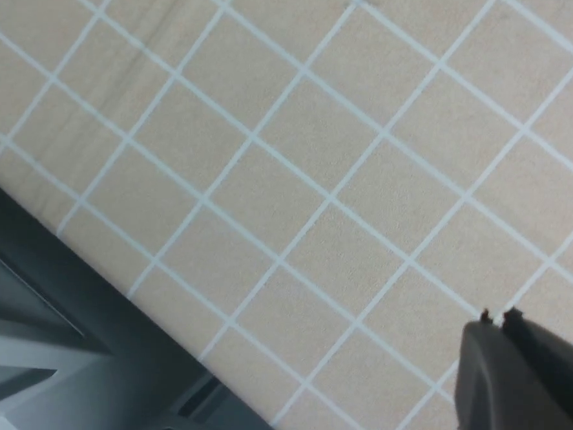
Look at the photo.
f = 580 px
### Find the depth of the surface at (536, 149).
275 millimeters

### Let me know the depth of the surface at (416, 12).
276 millimeters

### Calculate the distance from the surface at (199, 76) to the surface at (62, 397).
366 millimeters

